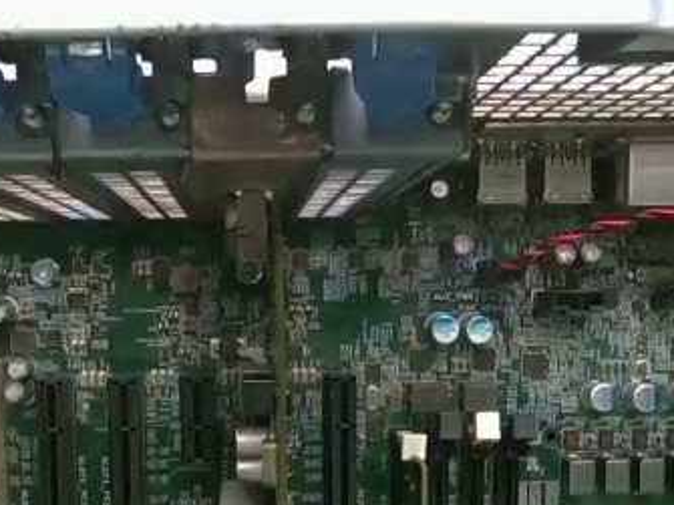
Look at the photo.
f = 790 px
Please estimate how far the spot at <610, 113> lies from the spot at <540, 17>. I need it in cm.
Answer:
around 12.5 centimetres
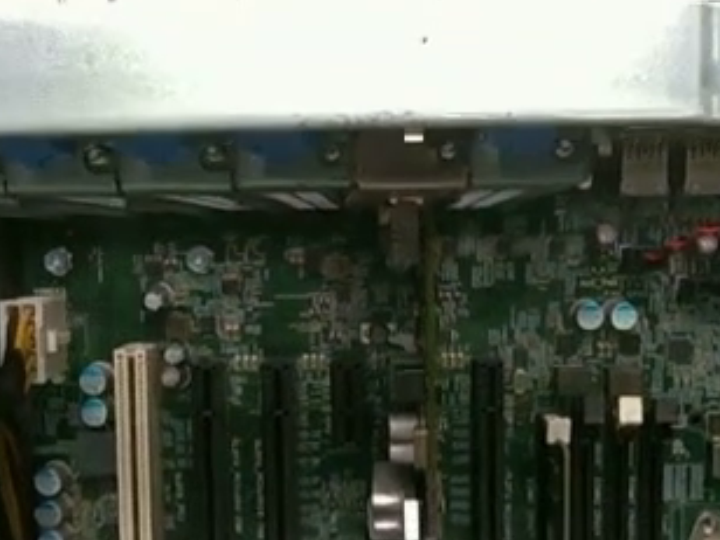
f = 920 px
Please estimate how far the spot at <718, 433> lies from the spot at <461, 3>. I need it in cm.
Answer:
around 19.5 centimetres
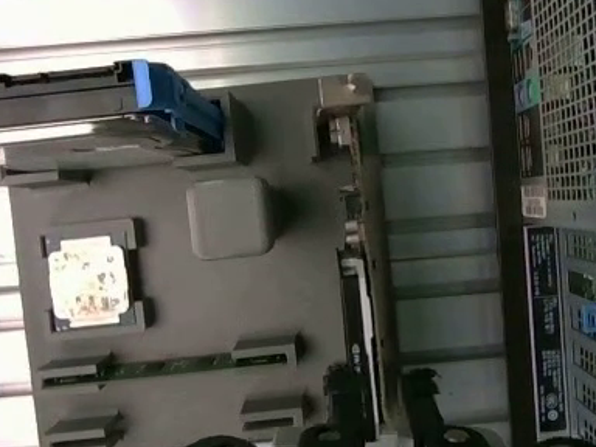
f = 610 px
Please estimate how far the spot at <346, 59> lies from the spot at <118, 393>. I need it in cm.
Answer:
around 23.9 centimetres
